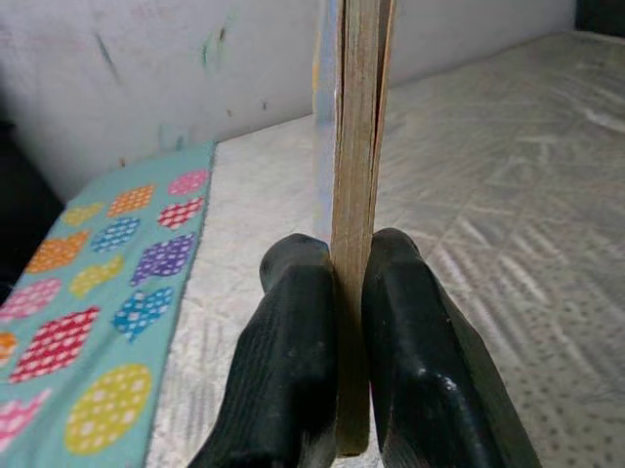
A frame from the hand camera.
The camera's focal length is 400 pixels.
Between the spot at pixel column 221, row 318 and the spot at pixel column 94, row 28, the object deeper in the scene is the spot at pixel column 94, row 28.
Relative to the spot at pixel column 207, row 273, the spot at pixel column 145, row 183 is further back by 42.9 centimetres.
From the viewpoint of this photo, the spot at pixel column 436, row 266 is 65.3 centimetres away.
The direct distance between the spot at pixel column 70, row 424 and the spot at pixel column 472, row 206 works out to 77.0 centimetres.
